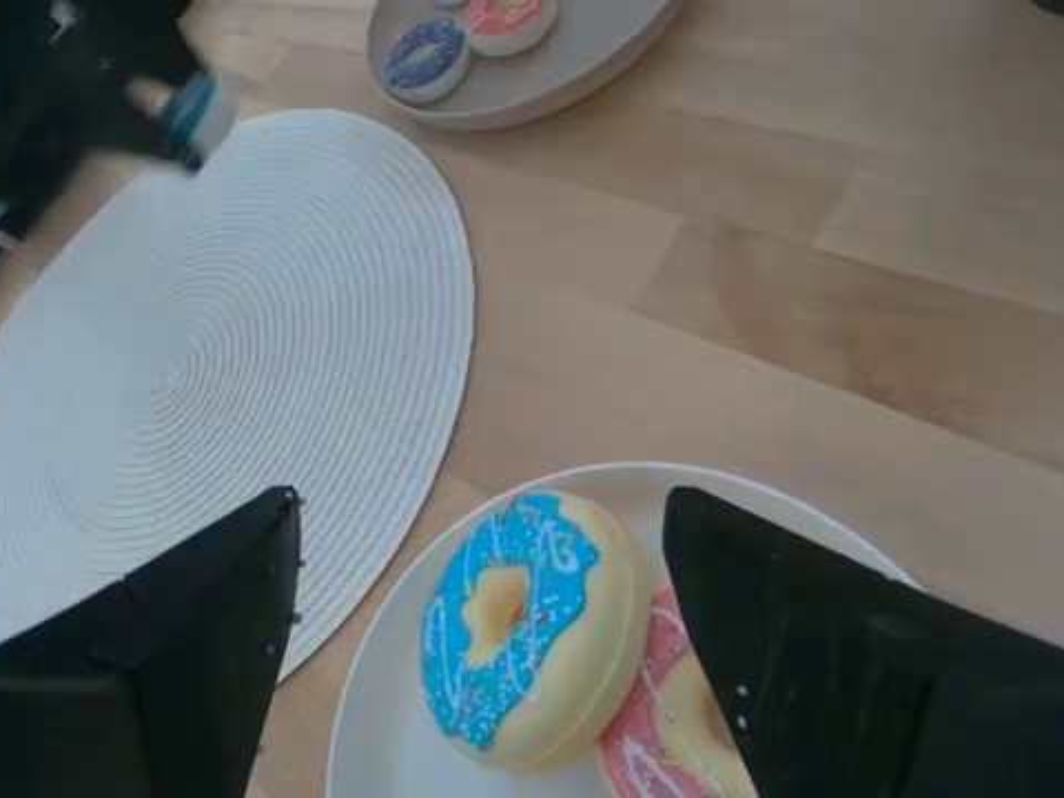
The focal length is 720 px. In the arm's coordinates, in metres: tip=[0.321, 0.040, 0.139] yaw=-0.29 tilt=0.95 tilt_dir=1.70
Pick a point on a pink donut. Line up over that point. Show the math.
Pink donut: pixel (668, 721)
Going straight down, the gripper lands at: (680, 636)
Error right in the picture: about -0.008 m
Error up in the picture: about -0.021 m
Picture right, in the arm's axes = (cos(yaw), sin(yaw)) = (cos(-0.29), sin(-0.29)) = (0.958, -0.286)
Picture up, in the arm's axes = (-sin(yaw), cos(yaw)) = (0.286, 0.958)
Move = error right * picture right + error up * picture up = -0.008 * (0.958, -0.286) + (-0.021) * (0.286, 0.958) = (-0.014, -0.018) m
New position = tip + move = (0.321, 0.040) + (-0.014, -0.018) = (0.307, 0.022) m
Distance to move = sqrt((-0.014)^2 + (-0.018)^2) = 0.023 m
Already lined up (within 0.02 m)? 0.023 >= 0.02, so no
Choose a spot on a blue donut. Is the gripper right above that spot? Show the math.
Blue donut: pixel (513, 621)
Going straight down, the gripper lands at: (680, 636)
Error right in the picture: about -0.047 m
Error up in the picture: about 0.007 m
Picture right, in the arm's axes = (cos(yaw), sin(yaw)) = (cos(-0.29), sin(-0.29)) = (0.958, -0.286)
Picture up, in the arm's axes = (-sin(yaw), cos(yaw)) = (0.286, 0.958)
Move = error right * picture right + error up * picture up = -0.047 * (0.958, -0.286) + 0.007 * (0.286, 0.958) = (-0.043, 0.020) m
New position = tip + move = (0.321, 0.040) + (-0.043, 0.020) = (0.278, 0.060) m
Distance to move = sqrt((-0.043)^2 + 0.020^2) = 0.047 m
Lined up (within 0.02 m)? 0.047 >= 0.02, so no
